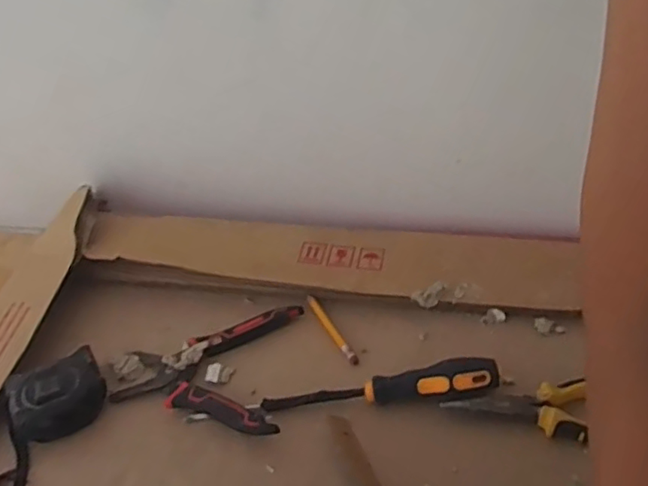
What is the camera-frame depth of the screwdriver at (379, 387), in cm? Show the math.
Edges: (258, 407), (499, 372)
Physical size parallel to the image plane ≈ 19.8 cm
Apparent size = √((499 - 258)² + (407 - 372)²) = 244 px
Focal length ≈ 600 px
Depth = focal length × physical size / apparent size = 600 × 19.8 / 244 = 48.7 cm
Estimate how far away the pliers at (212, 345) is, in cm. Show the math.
Edges: (109, 399), (303, 310)
Physical size parallel to the image plane ≈ 18.6 cm
Apparent size = √((303 - 109)² + (399 - 310)²) = 213 px
Depth = focal length × physical size / apparent size = 600 × 18.6 / 213 = 52.4 cm
